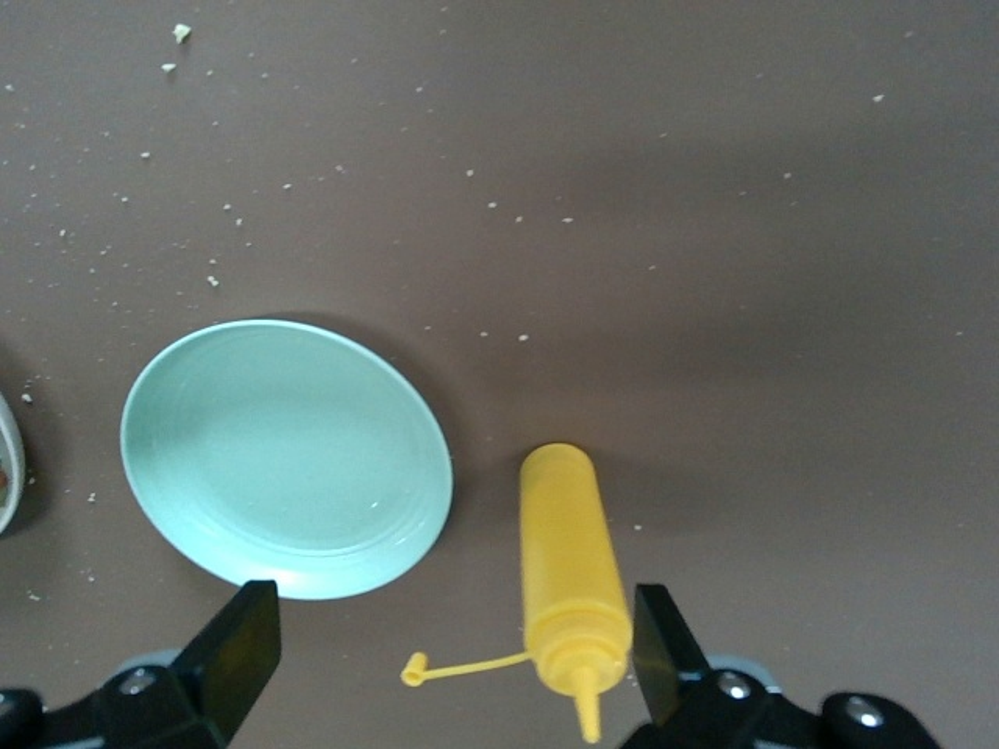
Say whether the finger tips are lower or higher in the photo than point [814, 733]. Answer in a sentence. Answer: The finger tips are higher in the photo.
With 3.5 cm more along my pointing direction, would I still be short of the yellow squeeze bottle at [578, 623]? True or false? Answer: true
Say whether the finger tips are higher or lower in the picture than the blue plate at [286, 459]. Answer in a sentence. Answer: The finger tips are lower in the picture.
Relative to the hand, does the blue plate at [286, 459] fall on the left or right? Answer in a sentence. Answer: Relative to the end effector, the blue plate at [286, 459] falls on the left.
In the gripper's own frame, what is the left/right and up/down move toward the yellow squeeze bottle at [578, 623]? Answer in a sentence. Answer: The alignment correction needed for the yellow squeeze bottle at [578, 623] in the tool frame is 4.0 cm to the right and 4.4 cm down.
